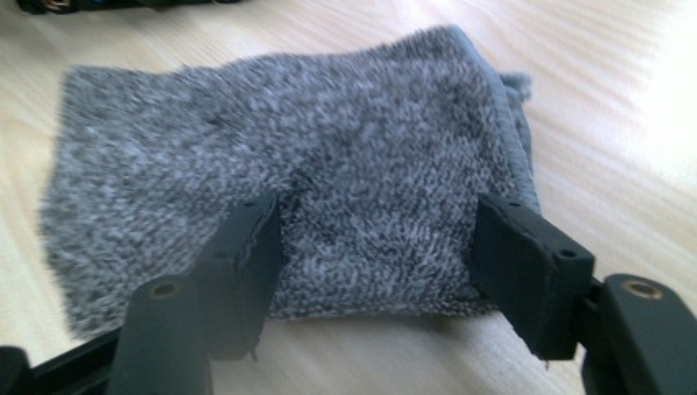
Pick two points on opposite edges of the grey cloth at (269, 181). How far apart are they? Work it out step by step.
Real size ≈ 15.0 cm
Opposite edges: (46, 195), (529, 166)
Apparent size = √((529 − 46)² + (195 − 166)²) = 484 px
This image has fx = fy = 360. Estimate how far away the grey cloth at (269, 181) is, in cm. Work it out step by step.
Depth = focal length × real size ÷ apparent size = 360 × 15.0 ÷ 484 = 11.2 cm
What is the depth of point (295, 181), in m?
0.105
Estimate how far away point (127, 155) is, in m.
0.118
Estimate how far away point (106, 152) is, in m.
0.120
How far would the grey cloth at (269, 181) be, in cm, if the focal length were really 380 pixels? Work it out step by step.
Depth = focal length × real size ÷ apparent size = 380 × 15.0 ÷ 484 = 11.8 cm
